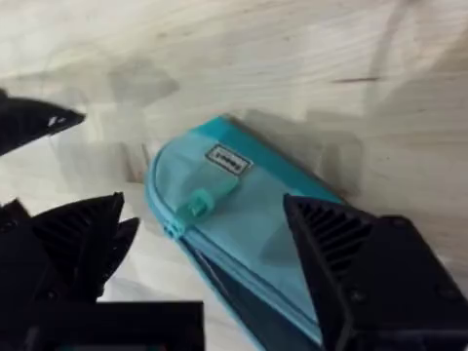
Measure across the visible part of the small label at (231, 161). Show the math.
Actual size ~ 3.2 cm
Edges: (210, 150), (246, 170)
Size in the image = sqrt((246 - 210)**2 + (170 - 150)**2) = 41 px
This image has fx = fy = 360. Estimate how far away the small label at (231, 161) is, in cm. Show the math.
Depth = focal length * actual size / size in the image = 360 * 3.2 / 41 = 28.1 cm
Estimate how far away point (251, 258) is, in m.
0.218
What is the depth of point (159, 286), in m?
0.434
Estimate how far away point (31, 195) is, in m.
0.556
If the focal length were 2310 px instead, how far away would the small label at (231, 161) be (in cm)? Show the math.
Depth = focal length * actual size / size in the image = 2310 * 3.2 / 41 = 180.3 cm
